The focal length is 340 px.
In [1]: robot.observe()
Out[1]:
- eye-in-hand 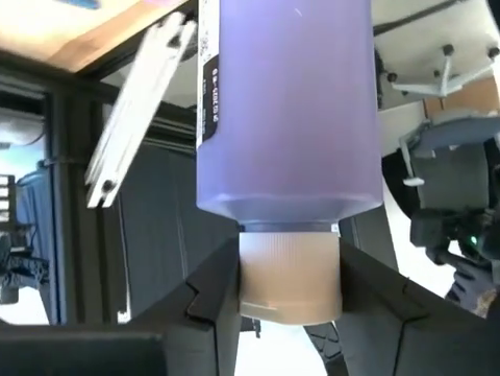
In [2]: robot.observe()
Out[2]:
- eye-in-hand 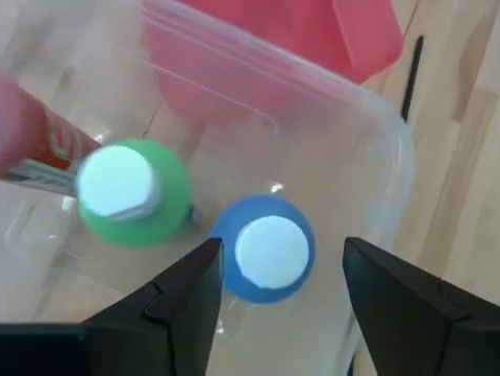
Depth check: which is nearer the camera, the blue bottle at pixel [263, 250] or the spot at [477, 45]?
The blue bottle at pixel [263, 250].
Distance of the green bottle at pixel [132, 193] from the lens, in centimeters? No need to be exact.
Approximately 12 cm.
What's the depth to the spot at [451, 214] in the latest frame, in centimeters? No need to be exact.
Approximately 31 cm.
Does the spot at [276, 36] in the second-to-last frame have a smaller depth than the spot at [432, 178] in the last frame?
Yes.
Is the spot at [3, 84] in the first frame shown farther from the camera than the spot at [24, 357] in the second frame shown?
Yes.
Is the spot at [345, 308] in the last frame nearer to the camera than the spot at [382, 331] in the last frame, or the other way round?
The spot at [382, 331] in the last frame.
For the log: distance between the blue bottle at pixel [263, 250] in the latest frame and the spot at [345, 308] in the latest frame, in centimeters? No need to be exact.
Approximately 20 cm.
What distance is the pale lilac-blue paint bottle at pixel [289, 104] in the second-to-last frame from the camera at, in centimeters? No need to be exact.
Approximately 7 cm.
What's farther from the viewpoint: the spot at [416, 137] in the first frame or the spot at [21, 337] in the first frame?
The spot at [416, 137] in the first frame.
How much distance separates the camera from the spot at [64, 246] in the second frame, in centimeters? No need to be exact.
Approximately 27 cm.
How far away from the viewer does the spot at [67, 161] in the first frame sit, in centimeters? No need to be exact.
Approximately 25 cm.
